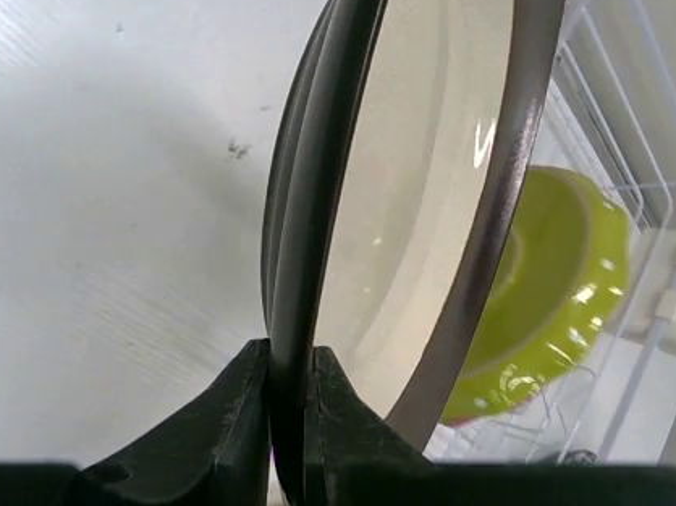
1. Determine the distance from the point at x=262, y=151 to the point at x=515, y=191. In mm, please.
It's about 212 mm.
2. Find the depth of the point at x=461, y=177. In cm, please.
I'd say 26.6 cm.
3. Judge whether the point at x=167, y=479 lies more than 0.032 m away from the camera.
Yes
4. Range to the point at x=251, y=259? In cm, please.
Depth: 43.9 cm.
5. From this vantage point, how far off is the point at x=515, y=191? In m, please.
0.276 m from the camera.
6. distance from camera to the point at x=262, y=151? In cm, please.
Somewhere near 43.9 cm.
